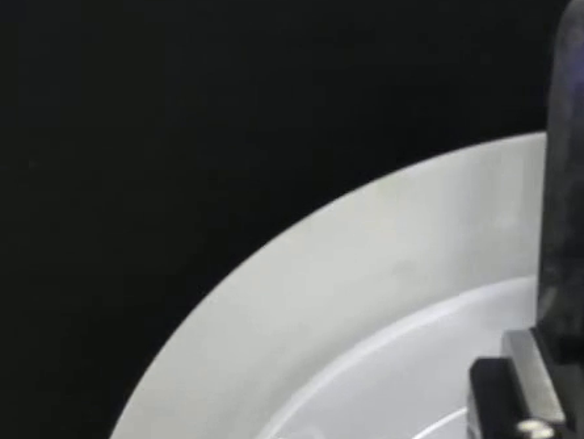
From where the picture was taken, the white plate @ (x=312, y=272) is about 18.5 centimetres away.
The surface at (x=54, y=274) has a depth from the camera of 22.2 centimetres.
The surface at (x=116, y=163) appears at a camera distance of 21.3 centimetres.
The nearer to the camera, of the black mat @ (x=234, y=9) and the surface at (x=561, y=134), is the surface at (x=561, y=134).
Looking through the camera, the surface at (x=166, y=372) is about 19.5 centimetres away.
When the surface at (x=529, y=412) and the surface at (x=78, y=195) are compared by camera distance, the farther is the surface at (x=78, y=195).
